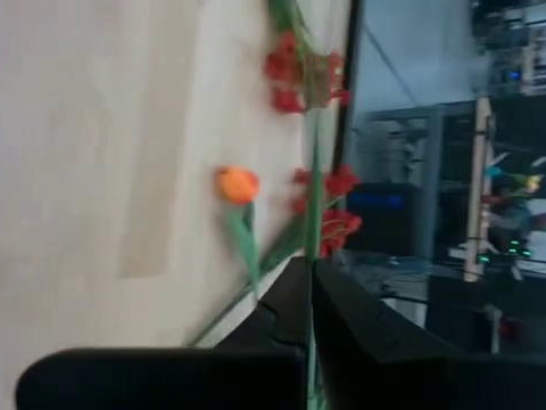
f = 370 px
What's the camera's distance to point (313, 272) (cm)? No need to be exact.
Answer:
9cm
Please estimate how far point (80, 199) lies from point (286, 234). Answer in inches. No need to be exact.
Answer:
11in
